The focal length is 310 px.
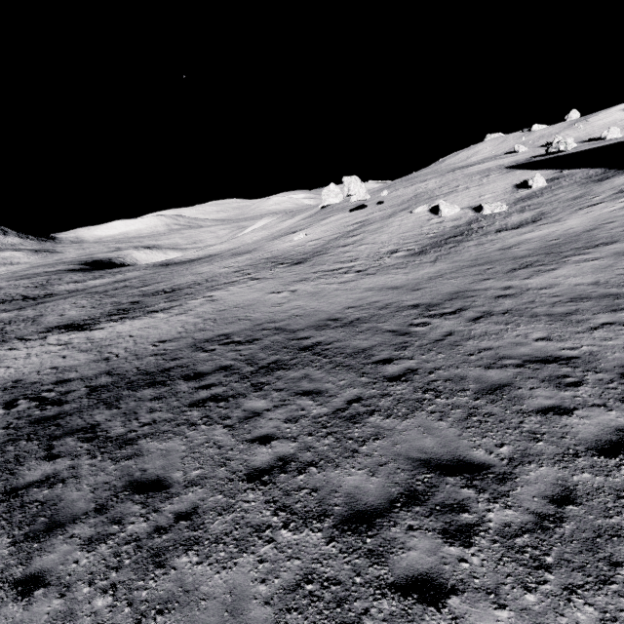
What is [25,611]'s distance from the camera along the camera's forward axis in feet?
14.4

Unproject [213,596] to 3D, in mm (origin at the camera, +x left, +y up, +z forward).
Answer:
(1294, -3715, 4078)

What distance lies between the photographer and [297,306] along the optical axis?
17297mm

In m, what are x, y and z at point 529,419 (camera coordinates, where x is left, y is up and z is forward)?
(-4.00, -1.98, 5.73)

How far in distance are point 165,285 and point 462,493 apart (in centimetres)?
4076

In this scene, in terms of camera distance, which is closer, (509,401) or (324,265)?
(509,401)

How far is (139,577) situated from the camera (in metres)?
4.53

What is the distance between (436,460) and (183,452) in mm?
5418

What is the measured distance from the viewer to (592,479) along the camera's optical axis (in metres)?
4.43

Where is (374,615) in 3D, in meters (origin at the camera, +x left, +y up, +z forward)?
(-0.71, -3.42, 3.51)

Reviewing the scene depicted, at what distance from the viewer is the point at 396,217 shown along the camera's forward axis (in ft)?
115

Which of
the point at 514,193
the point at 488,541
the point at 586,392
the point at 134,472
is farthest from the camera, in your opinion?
the point at 514,193

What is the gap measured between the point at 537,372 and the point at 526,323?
2.75m

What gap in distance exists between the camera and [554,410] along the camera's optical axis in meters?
5.79

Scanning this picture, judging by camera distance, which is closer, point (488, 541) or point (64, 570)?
point (488, 541)

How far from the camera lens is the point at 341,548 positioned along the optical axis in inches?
170

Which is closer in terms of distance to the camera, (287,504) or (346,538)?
(346,538)

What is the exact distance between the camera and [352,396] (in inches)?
308

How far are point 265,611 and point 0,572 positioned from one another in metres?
4.74

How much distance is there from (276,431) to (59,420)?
7979mm

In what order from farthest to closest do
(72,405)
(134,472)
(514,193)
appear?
(514,193)
(72,405)
(134,472)

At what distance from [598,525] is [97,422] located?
11.5 meters

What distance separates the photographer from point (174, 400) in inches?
388
